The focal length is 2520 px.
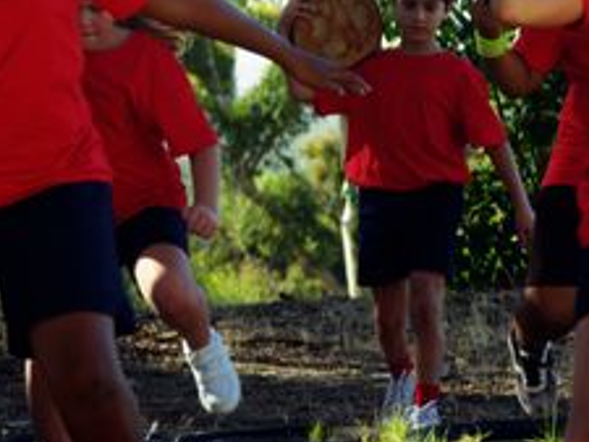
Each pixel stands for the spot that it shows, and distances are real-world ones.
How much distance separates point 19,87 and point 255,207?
2721 centimetres

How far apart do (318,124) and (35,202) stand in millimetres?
32582

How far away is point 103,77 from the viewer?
6.96 metres

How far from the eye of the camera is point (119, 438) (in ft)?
15.7

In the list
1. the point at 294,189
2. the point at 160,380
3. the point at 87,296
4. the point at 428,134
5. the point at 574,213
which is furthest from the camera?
the point at 294,189

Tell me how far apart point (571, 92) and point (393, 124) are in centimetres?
223

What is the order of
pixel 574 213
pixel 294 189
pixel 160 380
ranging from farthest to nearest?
pixel 294 189
pixel 160 380
pixel 574 213

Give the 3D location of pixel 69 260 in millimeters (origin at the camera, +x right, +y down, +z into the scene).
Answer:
(-430, 75, 4814)

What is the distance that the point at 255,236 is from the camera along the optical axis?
32.0 m

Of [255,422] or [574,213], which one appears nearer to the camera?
[574,213]

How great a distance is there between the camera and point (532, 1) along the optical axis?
4438 millimetres

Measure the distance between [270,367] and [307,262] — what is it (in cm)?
2089

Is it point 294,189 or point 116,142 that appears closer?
point 116,142

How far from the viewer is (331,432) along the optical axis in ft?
26.4

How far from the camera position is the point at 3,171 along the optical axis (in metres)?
4.84

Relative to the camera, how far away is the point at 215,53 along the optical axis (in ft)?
110

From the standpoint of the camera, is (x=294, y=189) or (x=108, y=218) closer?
(x=108, y=218)

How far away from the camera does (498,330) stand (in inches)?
472

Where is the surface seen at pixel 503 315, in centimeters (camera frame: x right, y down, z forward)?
(102, 46, 1234)

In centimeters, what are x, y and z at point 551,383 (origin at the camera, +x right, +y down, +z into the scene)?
(78, 49, 771)

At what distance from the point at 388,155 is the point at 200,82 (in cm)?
2537

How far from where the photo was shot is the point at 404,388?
28.8ft

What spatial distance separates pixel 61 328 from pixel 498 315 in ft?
25.2
